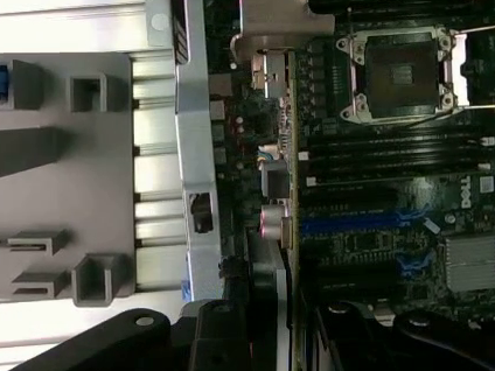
| the CPU socket @ x=401, y=67 width across | 8 cm |
| dist the CPU socket @ x=401, y=67 to the motherboard @ x=401, y=154 | 7 cm |
